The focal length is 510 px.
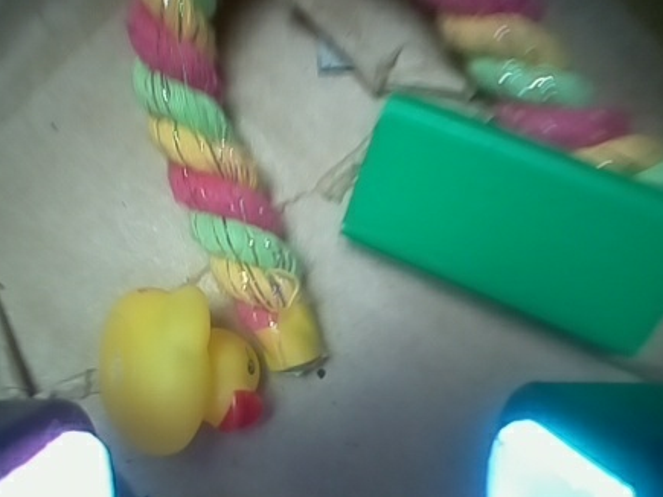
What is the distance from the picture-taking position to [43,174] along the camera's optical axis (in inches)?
4.44

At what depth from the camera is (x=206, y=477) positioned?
0.350ft

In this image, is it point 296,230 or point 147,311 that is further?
point 296,230

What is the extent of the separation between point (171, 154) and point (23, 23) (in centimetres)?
5.6

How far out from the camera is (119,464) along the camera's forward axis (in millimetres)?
106

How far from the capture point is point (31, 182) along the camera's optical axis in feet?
0.369

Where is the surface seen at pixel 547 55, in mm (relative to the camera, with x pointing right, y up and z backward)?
(43, 38, -101)

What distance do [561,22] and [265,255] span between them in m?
0.083

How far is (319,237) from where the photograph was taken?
0.113 metres

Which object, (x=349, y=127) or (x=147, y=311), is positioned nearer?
(x=147, y=311)

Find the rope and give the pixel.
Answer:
(223,174)

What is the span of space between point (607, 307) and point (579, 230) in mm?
15

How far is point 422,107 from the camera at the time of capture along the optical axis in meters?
0.094

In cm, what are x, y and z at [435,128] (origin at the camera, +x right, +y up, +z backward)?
(1.9, 2.2, -9.3)

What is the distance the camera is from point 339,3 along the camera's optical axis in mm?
112

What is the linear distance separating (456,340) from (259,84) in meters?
0.072

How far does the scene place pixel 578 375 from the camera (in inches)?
4.28
